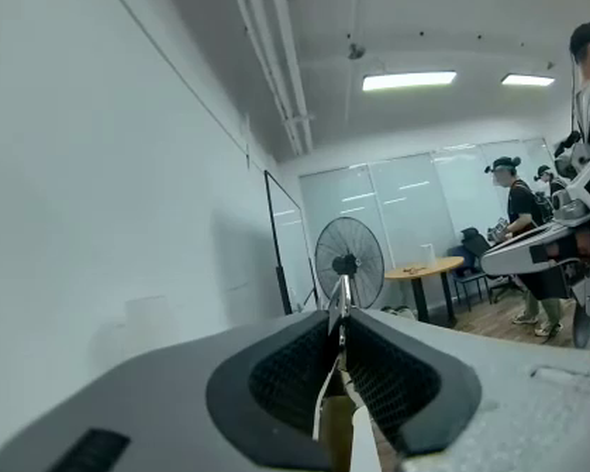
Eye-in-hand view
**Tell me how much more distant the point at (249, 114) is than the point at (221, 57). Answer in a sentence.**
The difference in camera distance, the point at (249, 114) minus the point at (221, 57), is 2.2 feet.

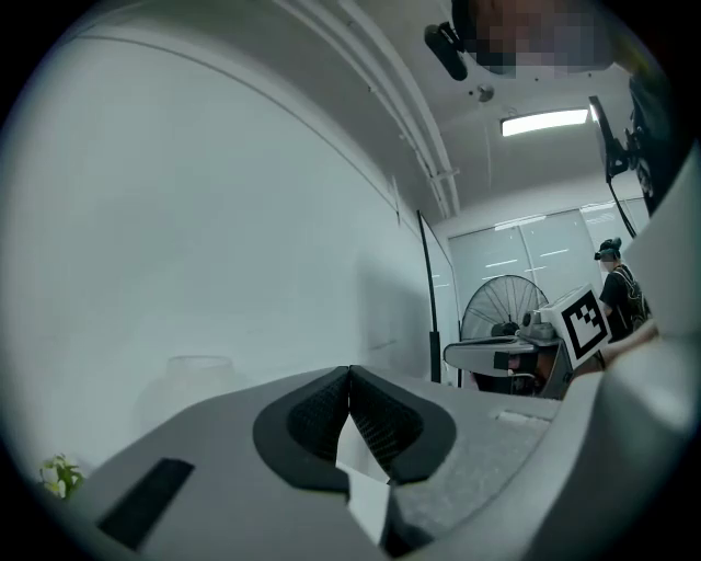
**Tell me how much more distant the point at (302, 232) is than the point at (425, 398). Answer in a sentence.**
The difference in camera distance, the point at (302, 232) minus the point at (425, 398), is 1.6 feet.

